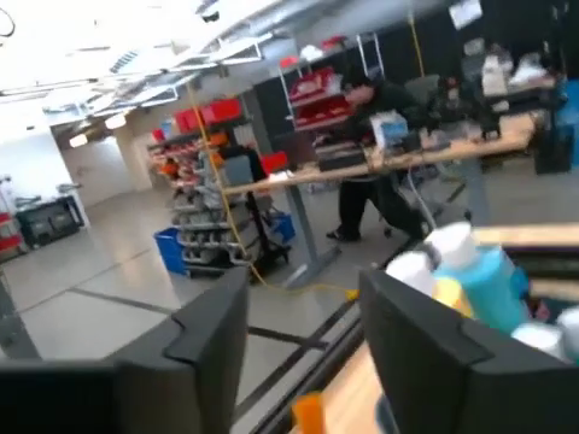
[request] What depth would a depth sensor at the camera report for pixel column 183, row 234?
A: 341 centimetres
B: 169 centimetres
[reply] A
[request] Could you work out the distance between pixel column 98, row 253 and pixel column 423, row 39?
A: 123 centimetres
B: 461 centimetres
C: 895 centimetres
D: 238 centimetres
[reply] B
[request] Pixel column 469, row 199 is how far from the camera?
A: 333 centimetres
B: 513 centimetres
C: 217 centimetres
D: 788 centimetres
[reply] C
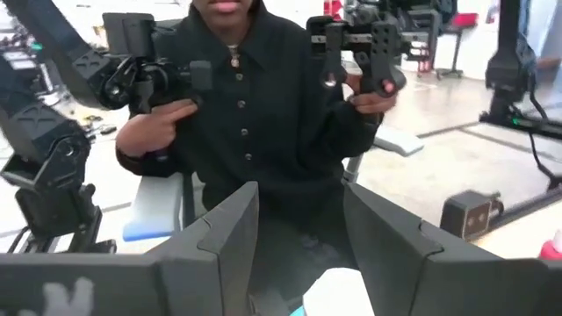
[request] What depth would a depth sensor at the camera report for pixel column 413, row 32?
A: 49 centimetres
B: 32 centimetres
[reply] B
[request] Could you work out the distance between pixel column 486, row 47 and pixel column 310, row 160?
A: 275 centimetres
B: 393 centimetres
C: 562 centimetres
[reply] C
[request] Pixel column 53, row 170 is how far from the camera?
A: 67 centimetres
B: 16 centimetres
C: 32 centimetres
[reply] C
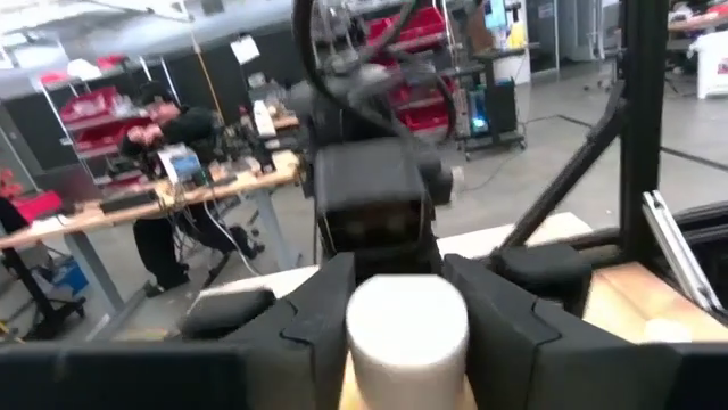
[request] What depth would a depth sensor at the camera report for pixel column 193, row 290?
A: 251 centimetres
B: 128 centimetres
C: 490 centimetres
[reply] A
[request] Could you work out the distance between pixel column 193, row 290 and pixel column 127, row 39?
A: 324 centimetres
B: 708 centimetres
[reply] A
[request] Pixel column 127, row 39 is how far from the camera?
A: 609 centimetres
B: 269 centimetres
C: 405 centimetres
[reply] C
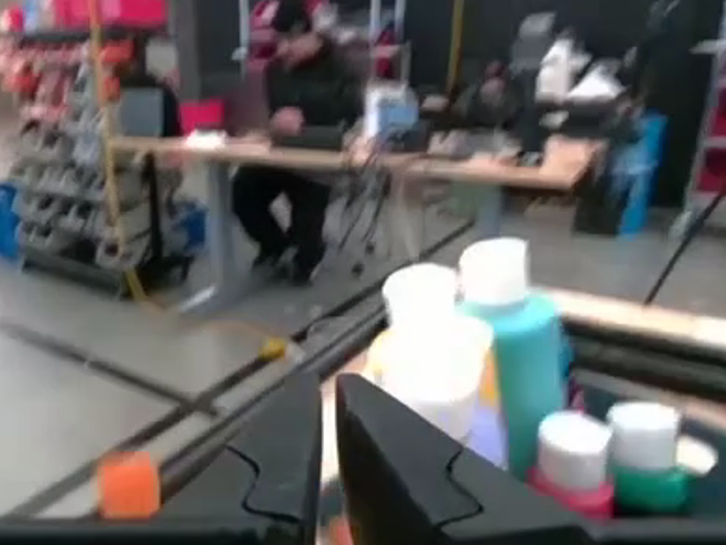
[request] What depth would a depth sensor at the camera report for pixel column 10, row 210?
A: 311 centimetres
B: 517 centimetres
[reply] A
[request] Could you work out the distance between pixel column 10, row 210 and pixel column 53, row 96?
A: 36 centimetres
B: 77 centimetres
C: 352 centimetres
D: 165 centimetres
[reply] B
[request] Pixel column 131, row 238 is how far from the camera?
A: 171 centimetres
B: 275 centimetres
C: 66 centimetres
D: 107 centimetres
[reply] B
